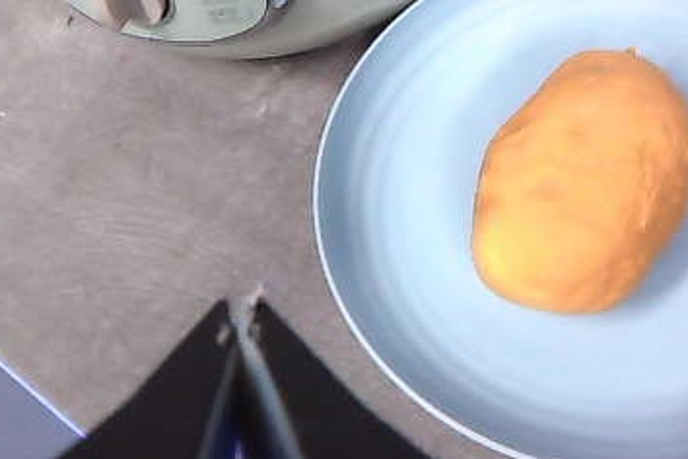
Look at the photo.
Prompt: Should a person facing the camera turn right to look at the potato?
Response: no

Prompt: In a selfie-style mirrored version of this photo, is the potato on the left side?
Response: yes

